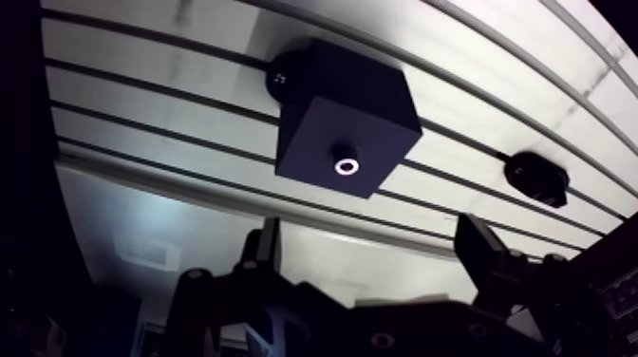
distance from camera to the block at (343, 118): 213 mm
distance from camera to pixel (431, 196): 383 mm
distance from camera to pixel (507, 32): 226 mm
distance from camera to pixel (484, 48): 240 mm
